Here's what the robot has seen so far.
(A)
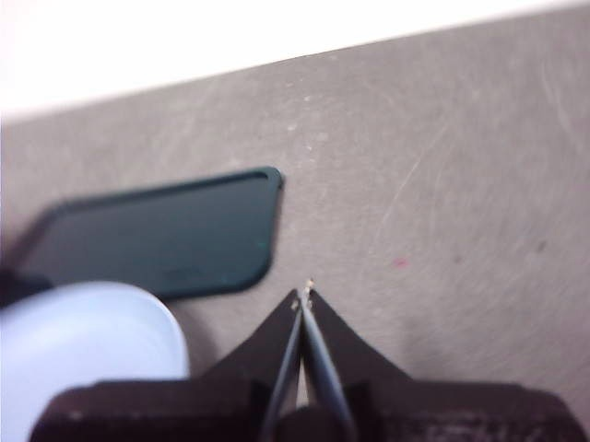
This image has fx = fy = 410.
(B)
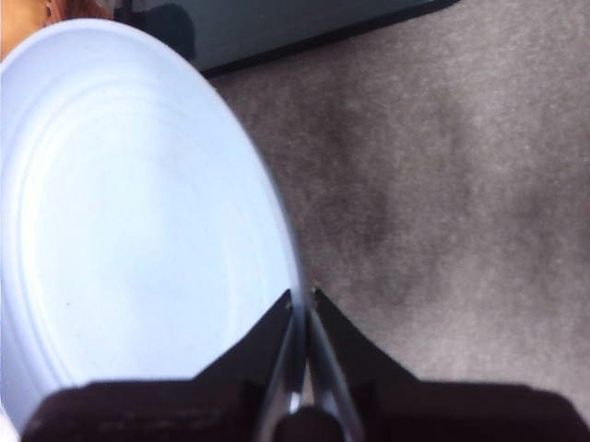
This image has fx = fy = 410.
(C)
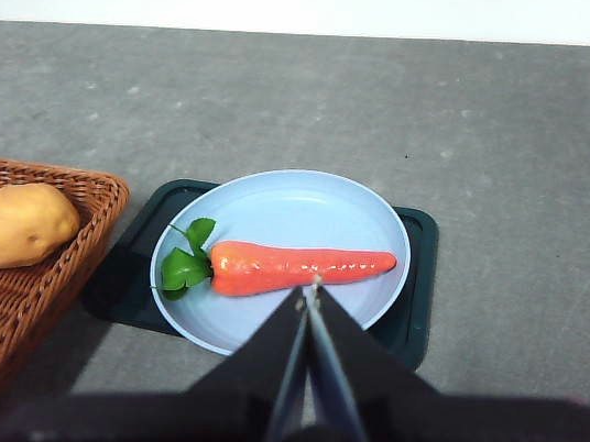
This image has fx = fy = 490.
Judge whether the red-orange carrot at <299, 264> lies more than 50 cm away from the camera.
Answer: nope
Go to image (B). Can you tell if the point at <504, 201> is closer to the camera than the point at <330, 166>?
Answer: yep
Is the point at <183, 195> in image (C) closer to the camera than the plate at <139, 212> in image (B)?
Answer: nope
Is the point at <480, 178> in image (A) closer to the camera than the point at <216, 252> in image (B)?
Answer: nope
